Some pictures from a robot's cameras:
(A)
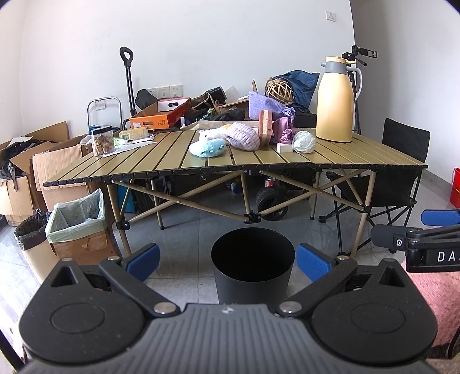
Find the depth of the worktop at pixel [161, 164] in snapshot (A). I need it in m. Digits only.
0.491
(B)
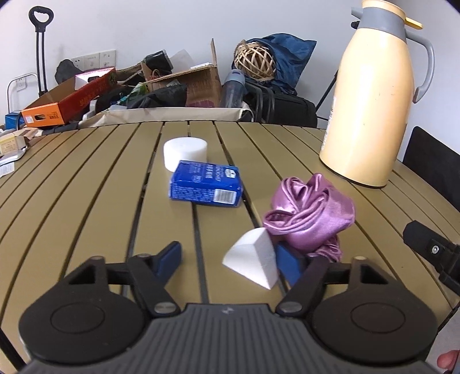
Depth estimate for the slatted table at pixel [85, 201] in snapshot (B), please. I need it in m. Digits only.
0.210
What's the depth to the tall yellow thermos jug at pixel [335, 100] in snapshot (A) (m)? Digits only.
0.619
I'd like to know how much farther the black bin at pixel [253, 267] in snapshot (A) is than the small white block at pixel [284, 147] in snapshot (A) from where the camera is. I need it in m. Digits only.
0.131
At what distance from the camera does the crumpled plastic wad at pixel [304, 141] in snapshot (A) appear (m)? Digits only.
0.512
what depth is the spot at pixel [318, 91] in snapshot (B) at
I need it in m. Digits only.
1.047
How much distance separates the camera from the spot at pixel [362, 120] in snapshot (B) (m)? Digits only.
0.253
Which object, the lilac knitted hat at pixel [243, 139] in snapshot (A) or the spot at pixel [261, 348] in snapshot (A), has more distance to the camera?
lilac knitted hat at pixel [243, 139] in snapshot (A)
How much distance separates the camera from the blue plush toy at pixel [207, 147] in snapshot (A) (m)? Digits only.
0.494
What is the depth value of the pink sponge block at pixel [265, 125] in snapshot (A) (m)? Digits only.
0.524
